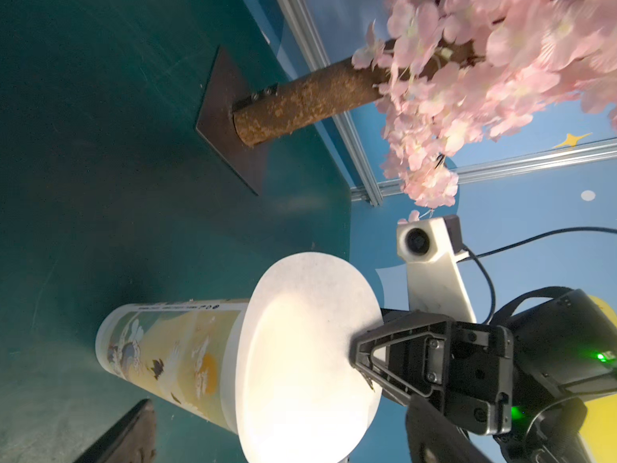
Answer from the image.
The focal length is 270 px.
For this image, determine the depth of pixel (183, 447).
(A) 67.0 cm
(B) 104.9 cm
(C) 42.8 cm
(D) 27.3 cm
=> D
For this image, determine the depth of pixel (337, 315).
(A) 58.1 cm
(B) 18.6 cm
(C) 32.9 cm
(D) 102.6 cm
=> B
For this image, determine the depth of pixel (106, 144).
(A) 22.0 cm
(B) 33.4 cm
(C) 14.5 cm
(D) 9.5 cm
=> A
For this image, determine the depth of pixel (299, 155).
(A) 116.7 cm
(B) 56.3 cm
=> B
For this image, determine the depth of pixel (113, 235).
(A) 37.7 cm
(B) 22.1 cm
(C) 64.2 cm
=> B
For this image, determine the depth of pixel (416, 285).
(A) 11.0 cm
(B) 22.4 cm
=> B
